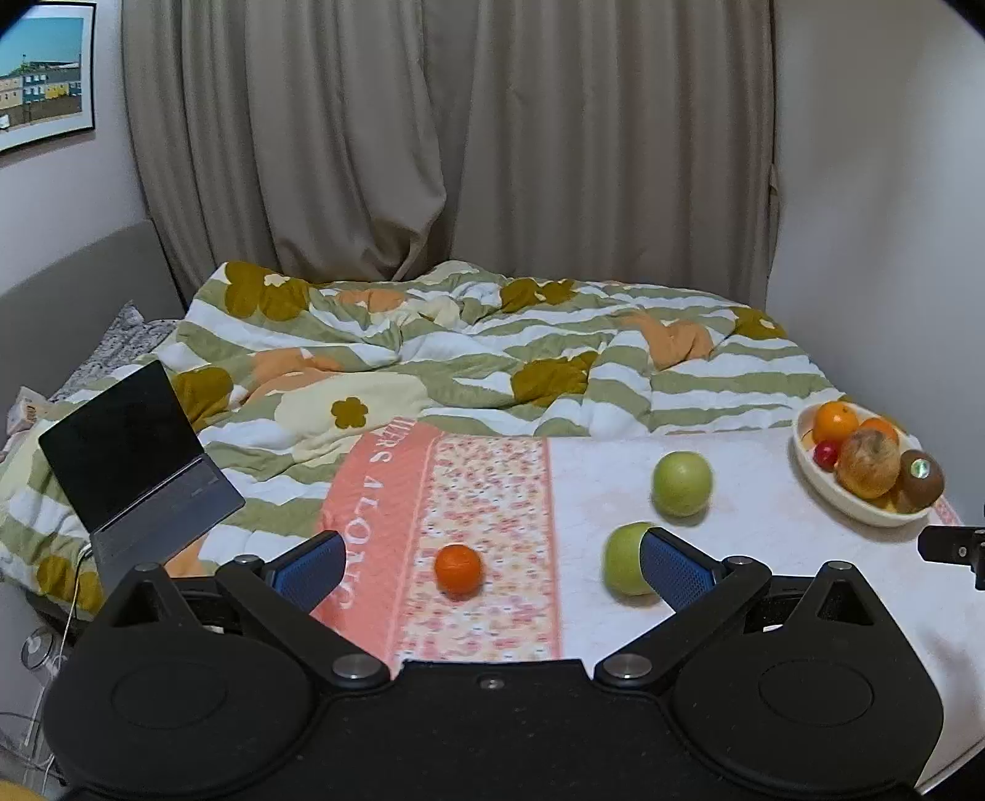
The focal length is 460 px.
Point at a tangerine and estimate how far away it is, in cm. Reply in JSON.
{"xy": [458, 570], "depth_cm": 30.8}
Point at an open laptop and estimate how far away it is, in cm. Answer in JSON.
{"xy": [133, 456], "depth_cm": 64.5}
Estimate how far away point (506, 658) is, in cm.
27.6
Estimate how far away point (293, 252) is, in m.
1.296
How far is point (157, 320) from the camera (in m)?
1.152
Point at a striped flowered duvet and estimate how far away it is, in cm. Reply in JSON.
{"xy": [468, 357], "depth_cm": 94.2}
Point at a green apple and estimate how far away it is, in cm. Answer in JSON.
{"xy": [622, 558], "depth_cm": 29.5}
